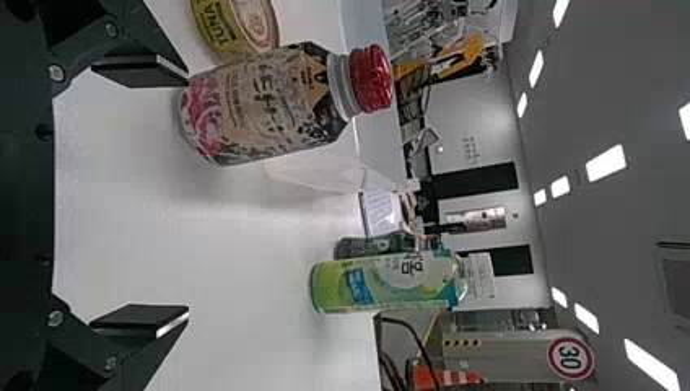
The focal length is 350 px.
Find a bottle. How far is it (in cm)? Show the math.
Location: (269, 106)
Endpoints: (182, 120), (391, 78)
Size in the image = √((391 - 182)² + (120 - 78)²) = 213 px
Physical size ≈ 13.5 cm
Distance = focal length · physical size / size in the image = 350 · 13.5 / 213 = 22.2 cm
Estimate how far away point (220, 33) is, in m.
0.266
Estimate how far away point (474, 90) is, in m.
6.367
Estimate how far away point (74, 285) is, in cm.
15.7
